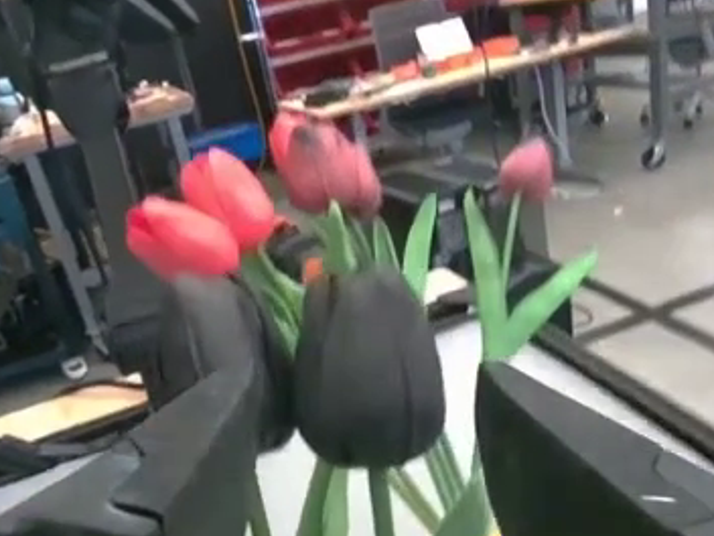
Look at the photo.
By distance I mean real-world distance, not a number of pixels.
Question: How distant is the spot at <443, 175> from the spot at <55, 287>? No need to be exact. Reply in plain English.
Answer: Just about 1.6 m.

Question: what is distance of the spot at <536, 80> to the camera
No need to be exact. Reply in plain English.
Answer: It's roughly 3.8 m from the lens.

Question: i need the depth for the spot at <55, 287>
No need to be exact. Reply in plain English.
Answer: Close to 2.6 m.

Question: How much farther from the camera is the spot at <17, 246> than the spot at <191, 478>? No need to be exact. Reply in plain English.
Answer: Around 2.4 m deeper.

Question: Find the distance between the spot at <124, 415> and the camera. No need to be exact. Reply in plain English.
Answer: 0.7 m from the camera.

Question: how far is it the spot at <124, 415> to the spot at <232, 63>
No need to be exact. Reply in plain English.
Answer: Straight line: 3.9 m.

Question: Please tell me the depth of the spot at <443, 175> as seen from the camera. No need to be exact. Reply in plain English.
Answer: Its depth is about 2.5 m.

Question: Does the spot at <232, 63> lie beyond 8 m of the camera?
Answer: No.

